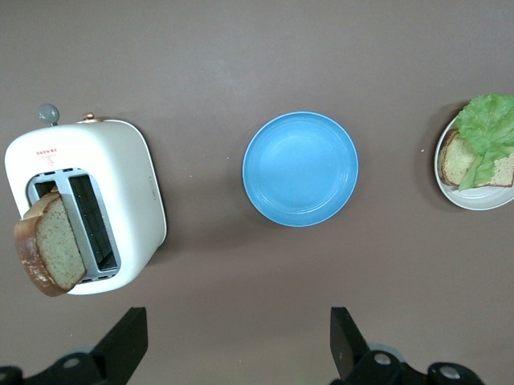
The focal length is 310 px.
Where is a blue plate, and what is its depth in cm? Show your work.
Pixel: (300, 164)
Opposite edges: (242, 169), (357, 169)
Apparent size = 357 - 242 = 115 px
Physical size ≈ 19.8 cm
Distance = focal length × physical size / apparent size = 310 × 19.8 / 115 = 53.4 cm
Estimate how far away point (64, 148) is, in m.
0.36
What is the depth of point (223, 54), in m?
0.50
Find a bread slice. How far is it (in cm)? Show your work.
Pixel: (49, 252)
Opposite edges: (32, 205), (62, 292)
Apparent size = √((62 - 32)² + (292 - 205)²) = 92 px
Physical size ≈ 10.4 cm
Distance = focal length × physical size / apparent size = 310 × 10.4 / 92 = 35.0 cm
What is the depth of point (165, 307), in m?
0.60
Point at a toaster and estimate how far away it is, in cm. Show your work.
Pixel: (95, 160)
Opposite edges: (65, 125), (119, 287)
Apparent size = √((119 - 65)² + (287 - 125)²) = 171 px
Physical size ≈ 21.5 cm
Distance = focal length × physical size / apparent size = 310 × 21.5 / 171 = 39.0 cm
